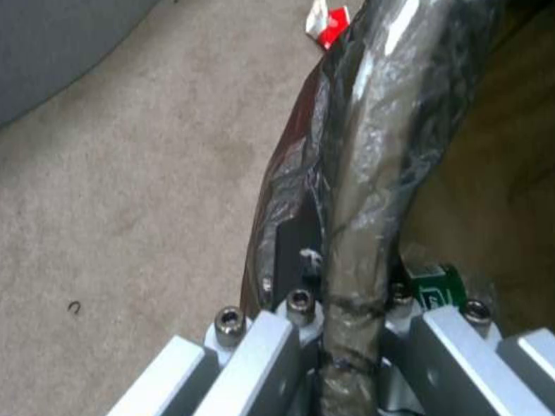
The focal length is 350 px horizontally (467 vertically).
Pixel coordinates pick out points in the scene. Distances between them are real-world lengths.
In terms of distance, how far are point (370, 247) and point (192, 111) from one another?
0.58 m

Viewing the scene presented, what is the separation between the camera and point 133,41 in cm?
70.9

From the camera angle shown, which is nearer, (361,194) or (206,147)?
(361,194)

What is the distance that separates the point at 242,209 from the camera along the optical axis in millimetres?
526

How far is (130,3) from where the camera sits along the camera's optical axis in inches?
27.62

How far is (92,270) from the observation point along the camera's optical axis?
1.474 feet

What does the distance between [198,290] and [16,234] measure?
25.8 centimetres

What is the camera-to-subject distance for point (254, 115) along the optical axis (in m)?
0.63

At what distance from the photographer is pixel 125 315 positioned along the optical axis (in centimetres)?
42.6

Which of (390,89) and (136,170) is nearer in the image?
(390,89)

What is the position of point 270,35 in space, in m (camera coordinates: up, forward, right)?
(0.290, 0.767, -0.016)

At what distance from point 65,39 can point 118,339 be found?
41.8 cm

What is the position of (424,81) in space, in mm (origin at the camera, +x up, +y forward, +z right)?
(23, 83, 36)

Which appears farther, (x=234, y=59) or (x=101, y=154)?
(x=234, y=59)

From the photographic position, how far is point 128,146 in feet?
1.86

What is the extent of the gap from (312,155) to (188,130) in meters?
0.49

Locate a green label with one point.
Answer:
(434,287)

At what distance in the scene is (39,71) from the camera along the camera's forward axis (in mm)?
568
